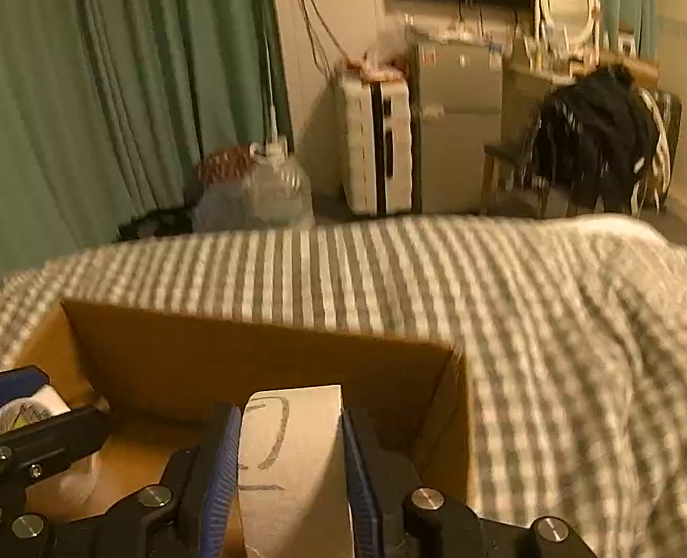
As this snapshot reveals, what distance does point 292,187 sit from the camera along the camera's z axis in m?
1.56

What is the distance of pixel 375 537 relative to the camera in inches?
2.64

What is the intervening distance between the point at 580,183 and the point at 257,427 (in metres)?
1.32

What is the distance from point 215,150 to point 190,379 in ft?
7.05

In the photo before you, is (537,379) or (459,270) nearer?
(537,379)

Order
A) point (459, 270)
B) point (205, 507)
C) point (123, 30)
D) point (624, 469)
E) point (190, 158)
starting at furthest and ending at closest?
point (190, 158), point (123, 30), point (459, 270), point (624, 469), point (205, 507)

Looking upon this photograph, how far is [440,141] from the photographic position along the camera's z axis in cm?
178.4

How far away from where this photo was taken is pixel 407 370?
0.680 feet

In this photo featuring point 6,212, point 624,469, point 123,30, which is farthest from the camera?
point 123,30

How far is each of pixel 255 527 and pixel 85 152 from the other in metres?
1.99

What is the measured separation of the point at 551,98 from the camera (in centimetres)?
111.5

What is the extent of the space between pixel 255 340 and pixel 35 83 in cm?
165.4

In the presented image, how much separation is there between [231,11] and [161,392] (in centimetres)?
212.3

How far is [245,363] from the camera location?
0.22m

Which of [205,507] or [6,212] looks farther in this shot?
[6,212]

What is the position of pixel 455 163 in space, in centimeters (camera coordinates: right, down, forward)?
(51.4, -52.6, 185.0)

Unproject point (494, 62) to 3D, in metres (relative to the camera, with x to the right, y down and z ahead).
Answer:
(0.692, -0.958, 1.640)

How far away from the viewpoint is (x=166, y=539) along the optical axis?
61mm

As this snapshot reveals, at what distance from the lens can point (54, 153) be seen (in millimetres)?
1328

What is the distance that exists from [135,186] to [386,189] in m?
1.30

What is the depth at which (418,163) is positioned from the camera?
183.3 centimetres

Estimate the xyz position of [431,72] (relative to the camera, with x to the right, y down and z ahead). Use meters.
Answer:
(0.390, -0.865, 1.626)

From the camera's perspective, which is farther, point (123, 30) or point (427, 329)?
point (123, 30)
